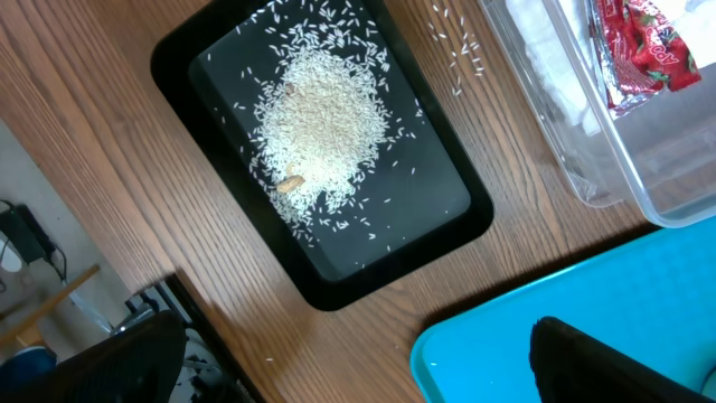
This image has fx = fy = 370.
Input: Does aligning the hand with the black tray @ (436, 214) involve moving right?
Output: Yes
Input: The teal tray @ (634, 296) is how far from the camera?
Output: It's about 35.2 centimeters away.
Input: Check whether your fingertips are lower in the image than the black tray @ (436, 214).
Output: Yes.
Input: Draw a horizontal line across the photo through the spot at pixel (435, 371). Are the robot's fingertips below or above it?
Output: The robot's fingertips appear above the spot at pixel (435, 371) in the photo.
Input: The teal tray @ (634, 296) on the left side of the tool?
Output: No
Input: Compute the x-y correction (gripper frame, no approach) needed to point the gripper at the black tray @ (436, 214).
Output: Go 7.3 centimeters right and 9.0 centimeters down.
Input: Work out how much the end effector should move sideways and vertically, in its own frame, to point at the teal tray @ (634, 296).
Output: Move the gripper 26.9 centimeters right and 16.4 centimeters down.
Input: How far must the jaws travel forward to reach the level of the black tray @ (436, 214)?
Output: About 23.6 centimeters, forward only.
